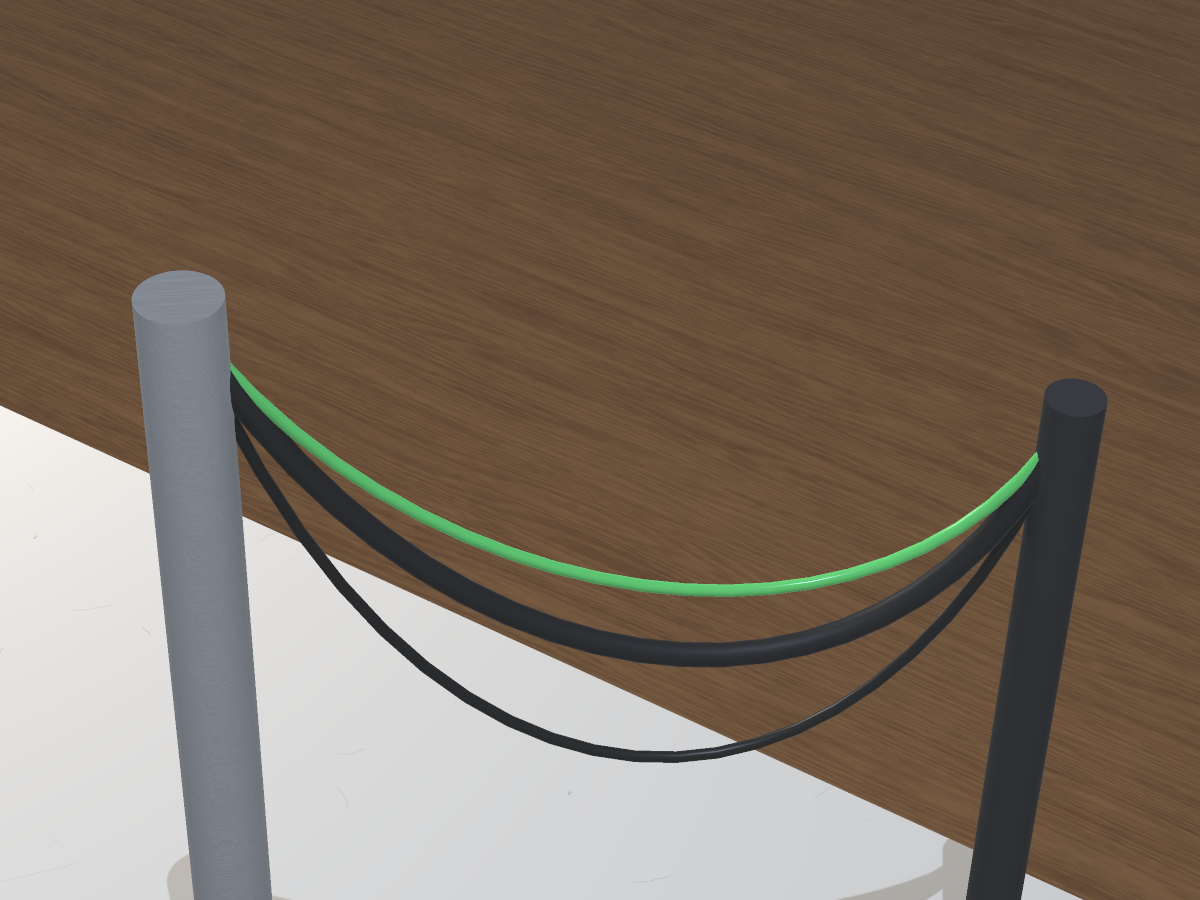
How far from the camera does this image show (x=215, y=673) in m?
0.763

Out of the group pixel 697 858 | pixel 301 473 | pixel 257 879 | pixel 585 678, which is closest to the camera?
pixel 301 473

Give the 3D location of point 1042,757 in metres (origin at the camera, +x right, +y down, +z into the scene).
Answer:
(0.134, 0.093, 0.837)

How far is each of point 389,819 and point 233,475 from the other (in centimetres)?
30.8

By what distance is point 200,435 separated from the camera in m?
0.711

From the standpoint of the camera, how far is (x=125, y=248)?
2778 mm

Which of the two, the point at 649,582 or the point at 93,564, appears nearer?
the point at 649,582

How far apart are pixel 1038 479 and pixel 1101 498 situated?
5.798ft

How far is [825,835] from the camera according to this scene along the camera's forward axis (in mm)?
1006

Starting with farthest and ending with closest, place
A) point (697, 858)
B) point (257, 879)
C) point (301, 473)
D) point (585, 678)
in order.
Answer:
point (585, 678)
point (697, 858)
point (257, 879)
point (301, 473)

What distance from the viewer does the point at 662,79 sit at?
305.4cm

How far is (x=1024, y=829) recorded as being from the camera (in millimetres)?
854

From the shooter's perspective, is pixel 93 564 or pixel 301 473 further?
pixel 93 564

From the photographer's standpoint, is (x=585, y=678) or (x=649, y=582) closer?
(x=649, y=582)

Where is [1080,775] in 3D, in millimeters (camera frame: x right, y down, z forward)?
(388, 263, 2231)

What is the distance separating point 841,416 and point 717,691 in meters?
0.395

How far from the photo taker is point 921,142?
296.5cm

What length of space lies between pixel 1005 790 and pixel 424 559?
204 millimetres

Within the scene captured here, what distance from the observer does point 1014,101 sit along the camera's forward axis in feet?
9.956

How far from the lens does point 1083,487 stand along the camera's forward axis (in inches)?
30.23

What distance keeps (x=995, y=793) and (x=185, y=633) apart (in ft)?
0.845

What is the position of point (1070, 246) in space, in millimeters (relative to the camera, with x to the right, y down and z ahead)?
(480, -208, 2818)

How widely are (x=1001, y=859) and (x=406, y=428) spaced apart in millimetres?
1734
